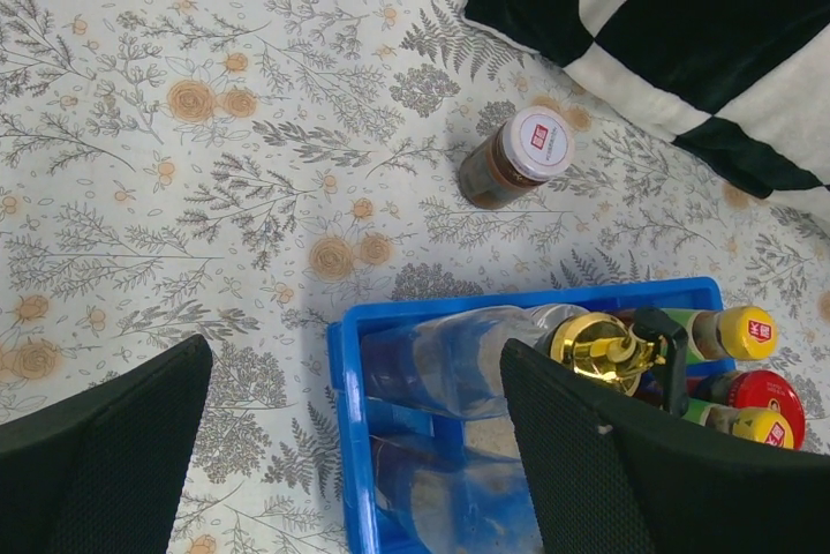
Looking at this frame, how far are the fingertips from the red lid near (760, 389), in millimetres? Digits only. 364
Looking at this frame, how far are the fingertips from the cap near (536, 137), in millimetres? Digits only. 316
